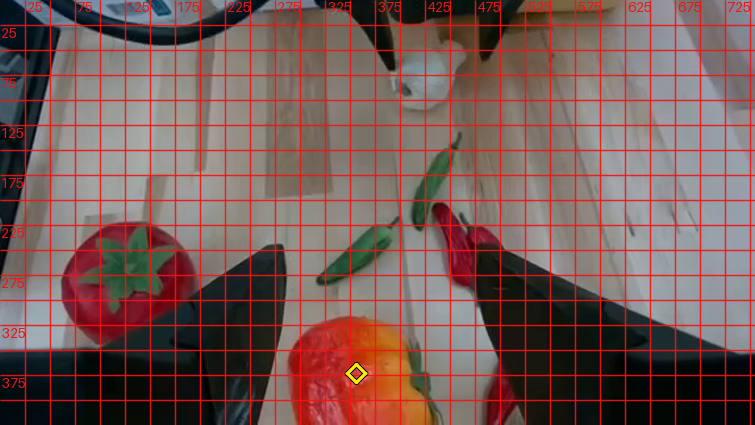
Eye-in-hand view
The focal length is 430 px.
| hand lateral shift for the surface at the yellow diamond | Left 0.006 metres |
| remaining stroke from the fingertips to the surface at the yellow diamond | 0.045 metres |
